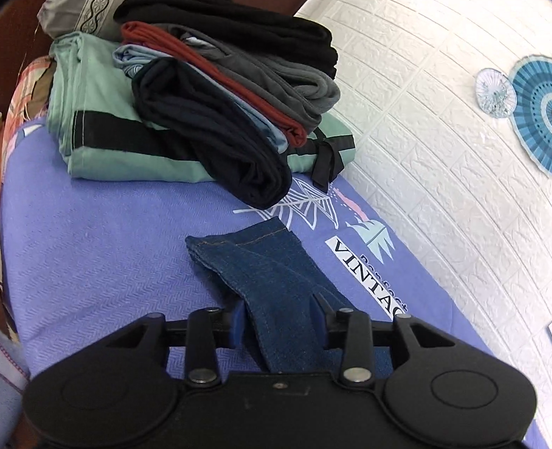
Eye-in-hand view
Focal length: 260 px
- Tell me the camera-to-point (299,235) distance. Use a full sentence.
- Point (299,235) lies at roughly 28.2 centimeters from the camera.
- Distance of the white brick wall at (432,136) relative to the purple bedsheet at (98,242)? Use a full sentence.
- The purple bedsheet at (98,242) and the white brick wall at (432,136) sit about 61.2 centimeters from each other.
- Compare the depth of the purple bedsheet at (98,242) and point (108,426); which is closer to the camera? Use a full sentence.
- The purple bedsheet at (98,242) and point (108,426) differ in depth, and the closer of them is point (108,426).
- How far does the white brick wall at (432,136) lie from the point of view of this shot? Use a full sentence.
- Looking through the camera, the white brick wall at (432,136) is about 48.7 centimeters away.
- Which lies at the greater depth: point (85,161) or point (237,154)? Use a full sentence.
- Of point (85,161) and point (237,154), the more remote from the camera is point (237,154).
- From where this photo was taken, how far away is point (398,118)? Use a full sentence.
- The distance from the camera to point (398,118) is 52.3 centimeters.
